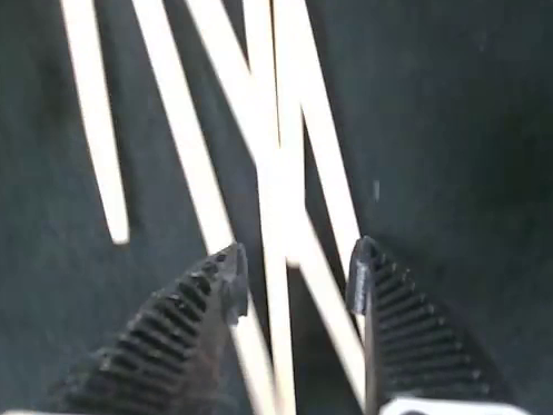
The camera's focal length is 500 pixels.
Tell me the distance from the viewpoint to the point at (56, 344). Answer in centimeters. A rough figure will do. Approximately 14 centimeters.
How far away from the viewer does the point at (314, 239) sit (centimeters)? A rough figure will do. Approximately 13 centimeters.
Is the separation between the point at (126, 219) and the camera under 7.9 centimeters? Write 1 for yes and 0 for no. 0
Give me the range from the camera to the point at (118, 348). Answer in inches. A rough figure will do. Approximately 4 inches.
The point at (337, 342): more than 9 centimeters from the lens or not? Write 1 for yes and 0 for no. 1
